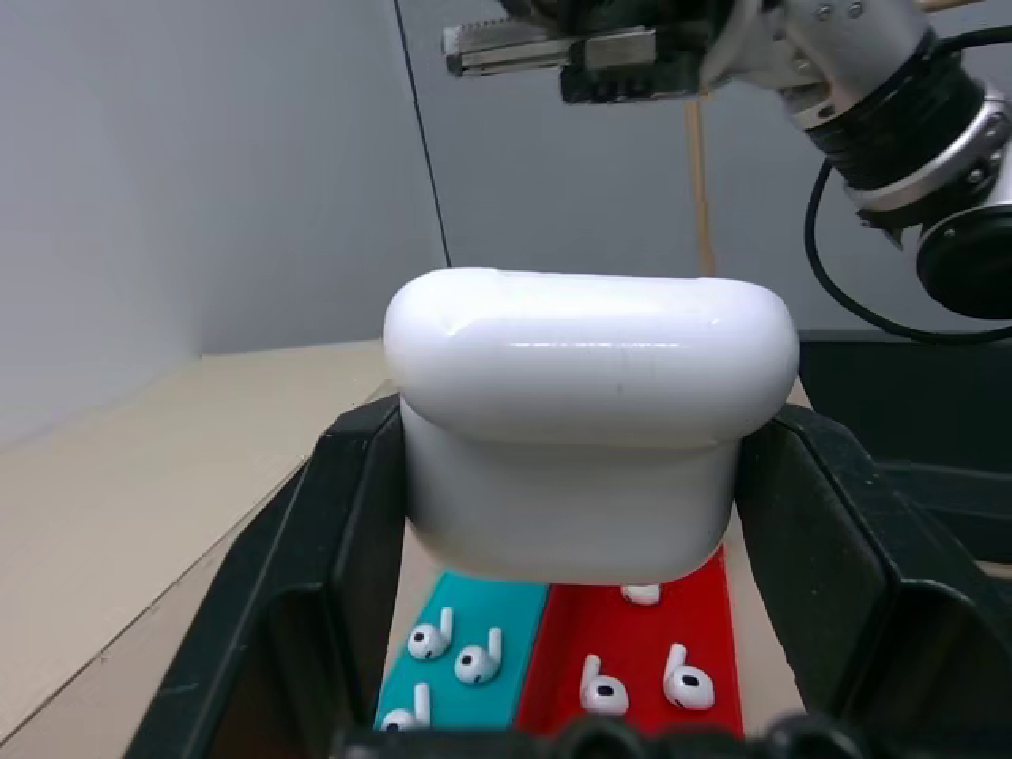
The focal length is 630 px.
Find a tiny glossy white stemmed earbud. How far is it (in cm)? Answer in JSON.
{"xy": [603, 691], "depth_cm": 22.8}
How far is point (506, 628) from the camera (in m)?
0.275
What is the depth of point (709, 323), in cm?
7.1
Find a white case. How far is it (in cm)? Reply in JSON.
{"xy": [577, 410], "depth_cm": 7.2}
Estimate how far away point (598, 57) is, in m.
0.182
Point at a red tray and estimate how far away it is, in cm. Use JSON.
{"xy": [589, 617], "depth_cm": 27.2}
